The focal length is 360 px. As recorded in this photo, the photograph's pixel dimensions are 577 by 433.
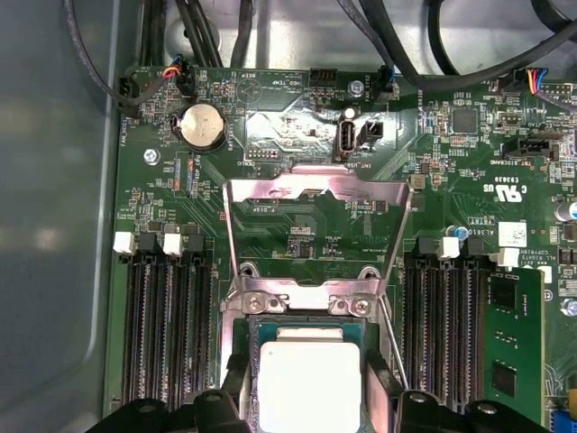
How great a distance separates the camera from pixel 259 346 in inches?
6.08

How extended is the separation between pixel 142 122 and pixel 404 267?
0.138m

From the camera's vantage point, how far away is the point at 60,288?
13.2cm

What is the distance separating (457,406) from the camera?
6.09 inches

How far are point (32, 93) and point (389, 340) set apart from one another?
0.165m

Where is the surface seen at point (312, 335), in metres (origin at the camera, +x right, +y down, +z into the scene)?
(0.011, 0.049, 0.153)

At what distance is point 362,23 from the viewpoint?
0.119 meters

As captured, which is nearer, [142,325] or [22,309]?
[22,309]

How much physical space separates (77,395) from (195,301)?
58 mm

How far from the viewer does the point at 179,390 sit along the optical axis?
0.516 feet

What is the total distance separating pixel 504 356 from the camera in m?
0.143

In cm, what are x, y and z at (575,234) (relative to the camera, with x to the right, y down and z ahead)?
(13.4, 0.7, 16.3)

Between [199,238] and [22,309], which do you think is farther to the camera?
[199,238]

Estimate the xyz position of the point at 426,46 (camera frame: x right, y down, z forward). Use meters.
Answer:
(0.073, -0.090, 0.184)

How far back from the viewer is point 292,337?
154 mm

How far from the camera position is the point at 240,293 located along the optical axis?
0.517 ft

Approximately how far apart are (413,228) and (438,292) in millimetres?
30

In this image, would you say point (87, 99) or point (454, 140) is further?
point (454, 140)

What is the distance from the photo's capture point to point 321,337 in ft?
0.502

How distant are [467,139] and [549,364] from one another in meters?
0.109

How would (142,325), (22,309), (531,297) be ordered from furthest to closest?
(142,325), (531,297), (22,309)

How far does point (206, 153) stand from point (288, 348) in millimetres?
94

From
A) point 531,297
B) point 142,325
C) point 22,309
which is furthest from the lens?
point 142,325
